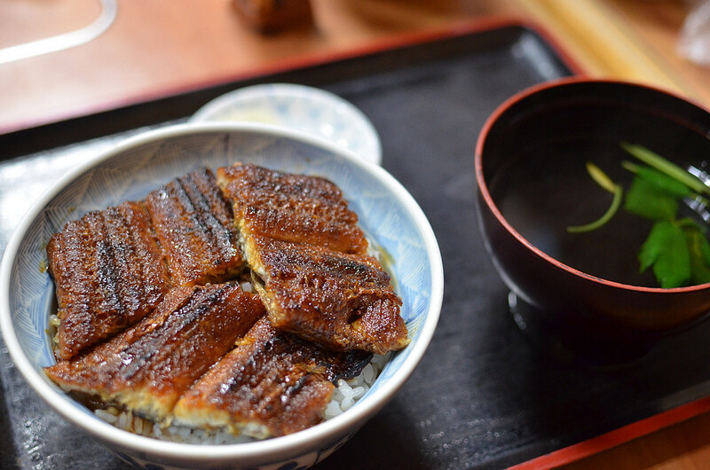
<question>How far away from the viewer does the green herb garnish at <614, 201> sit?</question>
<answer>About 34.2 cm.</answer>
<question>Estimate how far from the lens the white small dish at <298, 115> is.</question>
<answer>Looks like 40.6 cm.</answer>
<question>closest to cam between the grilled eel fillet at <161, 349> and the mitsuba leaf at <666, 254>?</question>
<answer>The grilled eel fillet is in front.</answer>
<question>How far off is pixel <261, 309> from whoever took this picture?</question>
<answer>Depth: 27.3 cm.</answer>
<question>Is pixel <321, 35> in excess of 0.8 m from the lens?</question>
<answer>nope</answer>
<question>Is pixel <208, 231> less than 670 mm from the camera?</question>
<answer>yep</answer>
